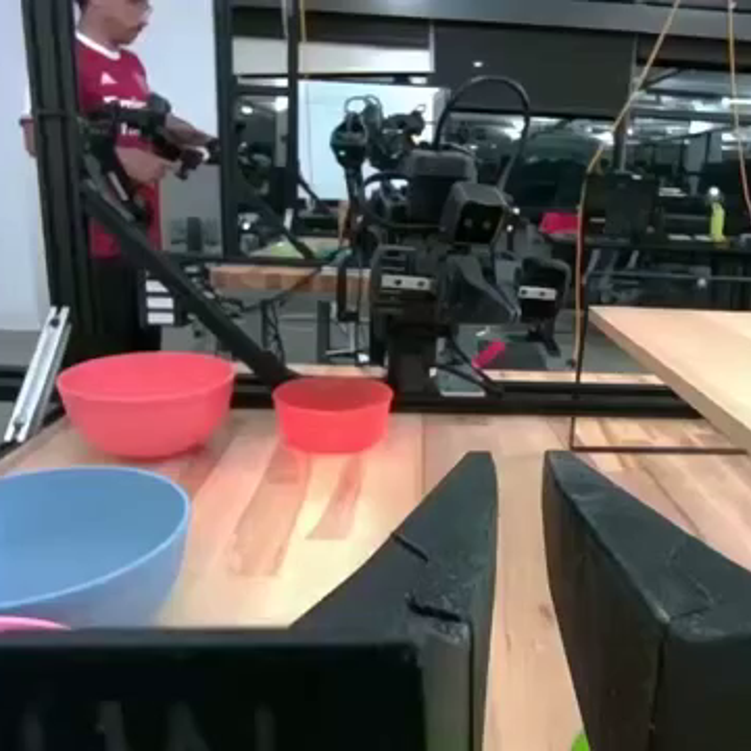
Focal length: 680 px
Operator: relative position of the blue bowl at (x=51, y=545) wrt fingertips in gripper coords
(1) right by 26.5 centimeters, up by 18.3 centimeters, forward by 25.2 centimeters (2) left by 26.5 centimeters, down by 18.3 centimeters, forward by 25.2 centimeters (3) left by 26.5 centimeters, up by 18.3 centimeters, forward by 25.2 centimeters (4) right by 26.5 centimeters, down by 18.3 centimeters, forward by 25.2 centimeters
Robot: (2)
